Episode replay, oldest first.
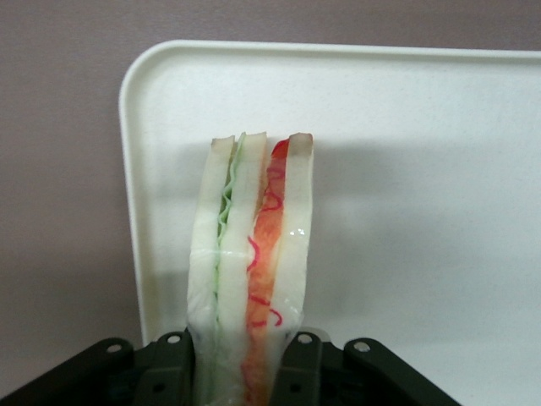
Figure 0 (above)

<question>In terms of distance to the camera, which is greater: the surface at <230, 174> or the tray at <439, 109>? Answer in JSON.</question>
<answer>{"value": "tray at <439, 109>"}</answer>
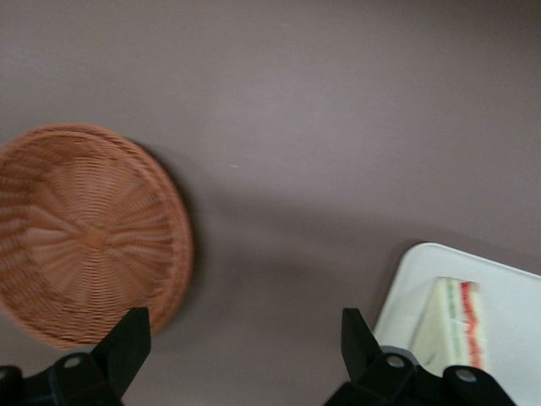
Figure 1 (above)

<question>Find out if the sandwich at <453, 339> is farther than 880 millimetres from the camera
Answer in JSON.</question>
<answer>{"value": false}</answer>
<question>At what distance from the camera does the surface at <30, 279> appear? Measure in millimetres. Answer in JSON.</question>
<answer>{"value_mm": 456}</answer>
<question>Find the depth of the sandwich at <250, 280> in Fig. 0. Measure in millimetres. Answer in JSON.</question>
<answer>{"value_mm": 116}</answer>
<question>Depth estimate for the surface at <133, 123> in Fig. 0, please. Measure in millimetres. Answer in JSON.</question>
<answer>{"value_mm": 176}</answer>
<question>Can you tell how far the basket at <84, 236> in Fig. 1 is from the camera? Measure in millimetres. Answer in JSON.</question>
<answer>{"value_mm": 451}</answer>
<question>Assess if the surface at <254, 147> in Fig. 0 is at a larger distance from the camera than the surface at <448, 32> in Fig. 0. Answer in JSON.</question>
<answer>{"value": false}</answer>
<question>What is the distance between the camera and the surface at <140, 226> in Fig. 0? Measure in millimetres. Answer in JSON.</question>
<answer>{"value_mm": 190}</answer>
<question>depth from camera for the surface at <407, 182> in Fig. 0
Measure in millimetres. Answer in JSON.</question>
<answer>{"value_mm": 192}</answer>
